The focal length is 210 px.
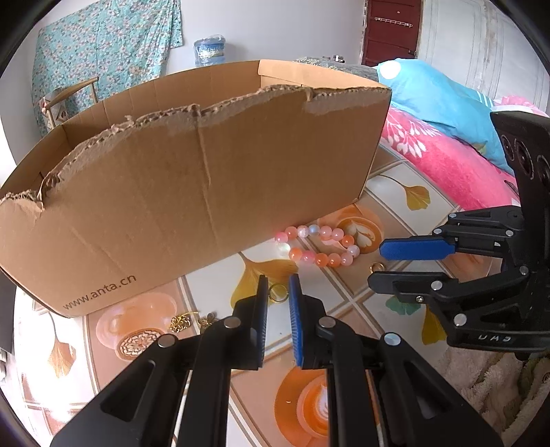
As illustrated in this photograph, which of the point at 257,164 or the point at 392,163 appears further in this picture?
the point at 392,163

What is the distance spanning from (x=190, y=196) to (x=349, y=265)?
0.384 feet

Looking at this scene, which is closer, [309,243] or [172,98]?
[309,243]

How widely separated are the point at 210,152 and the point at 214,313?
0.096 meters

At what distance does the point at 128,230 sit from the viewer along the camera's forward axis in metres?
0.091

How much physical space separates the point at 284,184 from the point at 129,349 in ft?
0.501

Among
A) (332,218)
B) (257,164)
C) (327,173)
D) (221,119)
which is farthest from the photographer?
(332,218)

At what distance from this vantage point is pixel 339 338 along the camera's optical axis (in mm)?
69

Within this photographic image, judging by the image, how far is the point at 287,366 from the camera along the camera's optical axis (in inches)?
4.11

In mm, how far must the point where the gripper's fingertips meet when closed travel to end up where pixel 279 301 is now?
11

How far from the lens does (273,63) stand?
20.3 centimetres

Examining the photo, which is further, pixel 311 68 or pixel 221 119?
pixel 311 68

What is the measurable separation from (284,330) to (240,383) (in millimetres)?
43

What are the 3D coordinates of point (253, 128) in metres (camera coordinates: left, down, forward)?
(0.010, -0.047, 0.089)

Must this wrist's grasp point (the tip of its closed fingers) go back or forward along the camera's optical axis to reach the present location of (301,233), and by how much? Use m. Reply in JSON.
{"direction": "forward", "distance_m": 0.030}

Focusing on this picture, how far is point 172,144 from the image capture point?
0.244ft

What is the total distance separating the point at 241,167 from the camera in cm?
10.3

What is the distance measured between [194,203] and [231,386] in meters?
0.104

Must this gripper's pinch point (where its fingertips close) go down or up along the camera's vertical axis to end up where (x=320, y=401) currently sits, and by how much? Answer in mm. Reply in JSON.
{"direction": "down", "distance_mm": 61}

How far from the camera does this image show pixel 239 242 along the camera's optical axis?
148 millimetres

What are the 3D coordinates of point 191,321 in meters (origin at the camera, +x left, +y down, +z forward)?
(0.054, 0.058, 0.121)

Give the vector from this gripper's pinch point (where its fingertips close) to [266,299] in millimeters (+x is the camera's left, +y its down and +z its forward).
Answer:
(4, -2, -32)

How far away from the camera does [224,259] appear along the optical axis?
152 millimetres

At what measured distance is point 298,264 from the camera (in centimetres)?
15.0

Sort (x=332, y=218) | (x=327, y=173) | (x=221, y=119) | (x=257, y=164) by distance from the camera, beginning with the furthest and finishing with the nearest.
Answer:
1. (x=332, y=218)
2. (x=327, y=173)
3. (x=257, y=164)
4. (x=221, y=119)

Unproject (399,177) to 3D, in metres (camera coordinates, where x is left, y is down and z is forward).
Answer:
(-0.153, -0.067, 0.223)

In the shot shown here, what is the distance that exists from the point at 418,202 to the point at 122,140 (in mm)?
257
